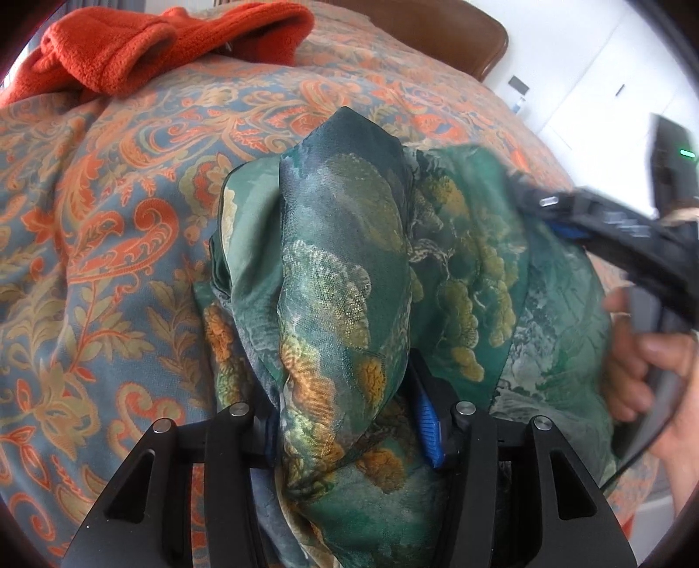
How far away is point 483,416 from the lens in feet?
0.221

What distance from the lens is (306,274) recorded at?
0.240ft

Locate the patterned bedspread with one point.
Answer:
(109, 245)

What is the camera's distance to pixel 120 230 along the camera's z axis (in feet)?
0.363

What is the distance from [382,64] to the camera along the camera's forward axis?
0.456 meters

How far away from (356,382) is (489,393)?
8.2cm

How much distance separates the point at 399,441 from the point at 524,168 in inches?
19.43

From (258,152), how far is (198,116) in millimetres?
91

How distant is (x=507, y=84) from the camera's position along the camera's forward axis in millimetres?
1178

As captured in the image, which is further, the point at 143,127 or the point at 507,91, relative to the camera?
the point at 507,91

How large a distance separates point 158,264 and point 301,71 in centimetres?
33.0

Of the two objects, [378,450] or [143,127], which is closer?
[378,450]

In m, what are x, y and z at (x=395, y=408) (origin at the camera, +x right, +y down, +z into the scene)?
(0.017, 0.042, 0.087)

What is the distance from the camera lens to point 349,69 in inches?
14.91

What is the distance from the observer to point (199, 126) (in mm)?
165

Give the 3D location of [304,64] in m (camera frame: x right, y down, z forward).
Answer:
(-0.072, -0.377, 0.332)

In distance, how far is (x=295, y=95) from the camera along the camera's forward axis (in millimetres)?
229

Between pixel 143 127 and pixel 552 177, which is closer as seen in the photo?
pixel 143 127
